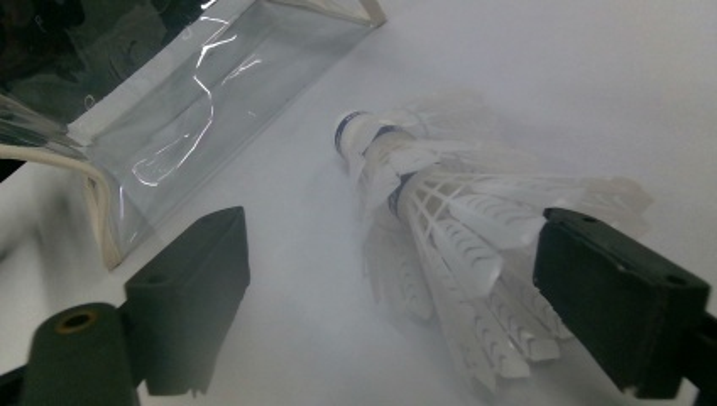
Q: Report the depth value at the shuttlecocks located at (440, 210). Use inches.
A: 3.9 inches
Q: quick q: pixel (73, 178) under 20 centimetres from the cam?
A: No
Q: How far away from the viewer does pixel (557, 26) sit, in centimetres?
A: 18.3 centimetres
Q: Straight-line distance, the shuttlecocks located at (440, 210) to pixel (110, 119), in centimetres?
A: 40.0 centimetres
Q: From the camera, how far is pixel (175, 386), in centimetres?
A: 6.8 centimetres
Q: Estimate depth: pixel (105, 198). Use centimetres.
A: 20.6 centimetres
